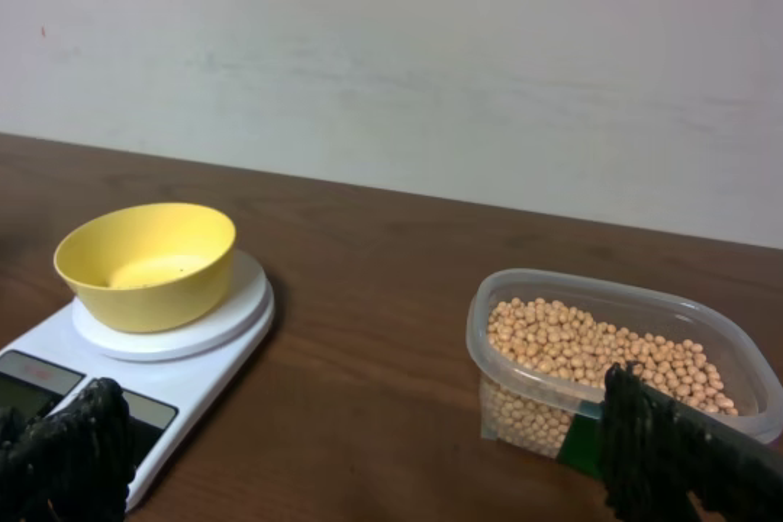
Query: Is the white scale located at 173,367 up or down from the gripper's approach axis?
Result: down
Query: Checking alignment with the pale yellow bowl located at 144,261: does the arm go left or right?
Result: left
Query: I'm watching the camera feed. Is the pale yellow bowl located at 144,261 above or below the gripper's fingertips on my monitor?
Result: above
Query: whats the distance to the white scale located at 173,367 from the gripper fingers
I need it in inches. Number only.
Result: 9.7
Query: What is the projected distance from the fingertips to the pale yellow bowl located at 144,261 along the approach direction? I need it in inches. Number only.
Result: 10.3
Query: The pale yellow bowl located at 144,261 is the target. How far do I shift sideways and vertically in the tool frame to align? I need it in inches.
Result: left by 6.6, then down by 3.3
